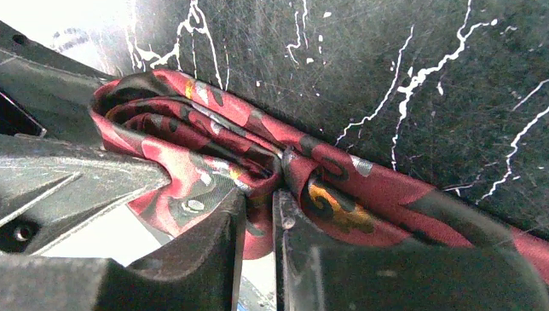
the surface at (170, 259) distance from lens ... 7.5 cm.
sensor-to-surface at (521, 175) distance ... 8.8 cm.
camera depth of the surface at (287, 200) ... 12.6 cm.
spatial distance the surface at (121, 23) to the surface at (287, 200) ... 13.7 cm.
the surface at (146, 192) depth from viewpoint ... 16.2 cm.
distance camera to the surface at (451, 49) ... 8.4 cm.
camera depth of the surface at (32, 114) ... 18.9 cm.
